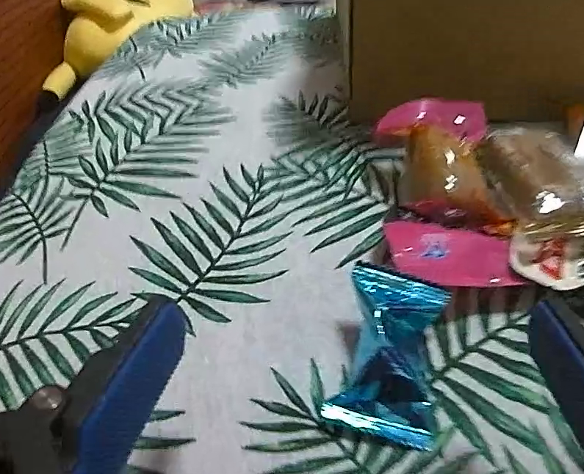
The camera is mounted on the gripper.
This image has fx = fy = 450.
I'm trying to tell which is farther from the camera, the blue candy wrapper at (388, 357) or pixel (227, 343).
I'd go with pixel (227, 343).
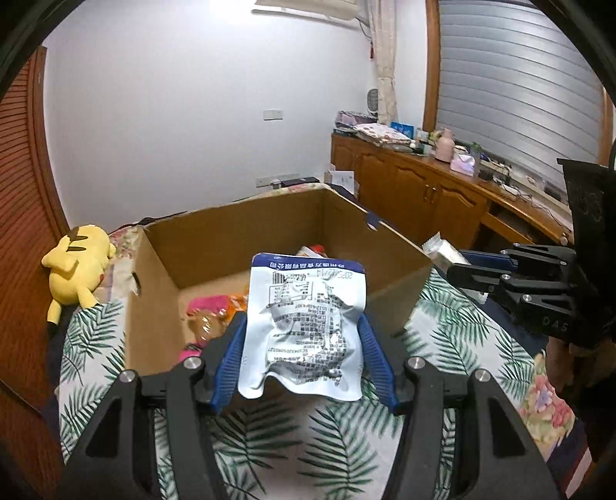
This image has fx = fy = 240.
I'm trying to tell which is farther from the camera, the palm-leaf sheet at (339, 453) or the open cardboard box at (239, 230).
I'd go with the open cardboard box.
